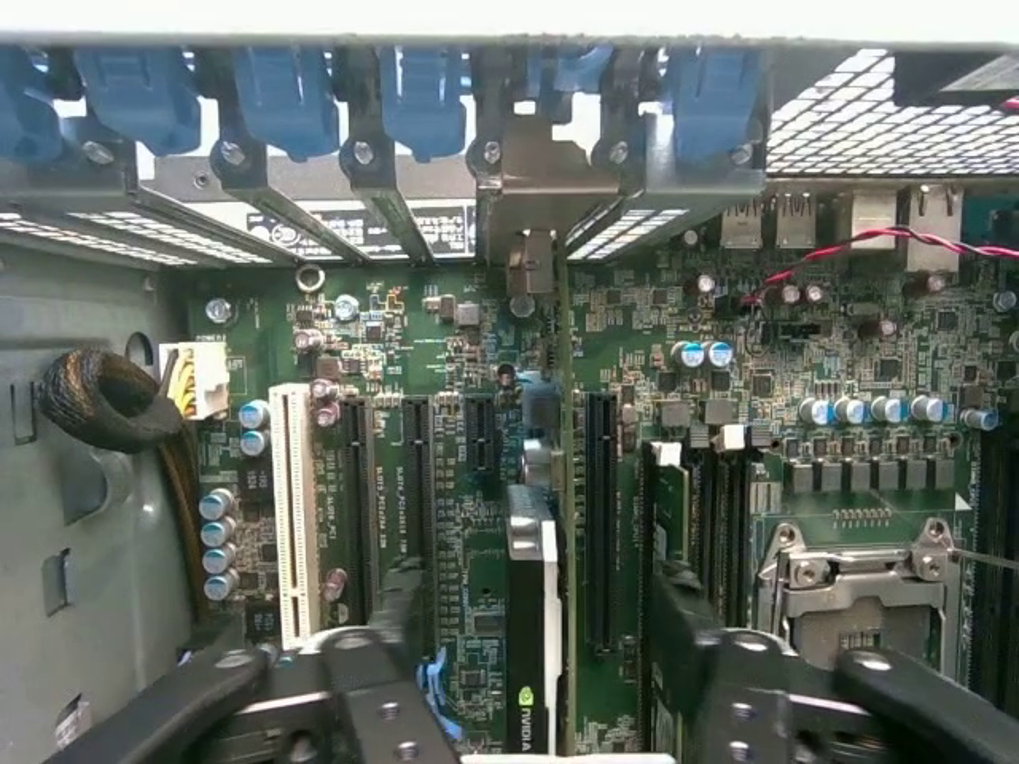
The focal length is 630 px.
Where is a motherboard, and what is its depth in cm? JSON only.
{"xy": [780, 441], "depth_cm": 21.8}
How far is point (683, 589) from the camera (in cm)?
12.5
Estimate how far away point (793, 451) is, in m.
0.218
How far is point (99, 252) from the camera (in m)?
0.156
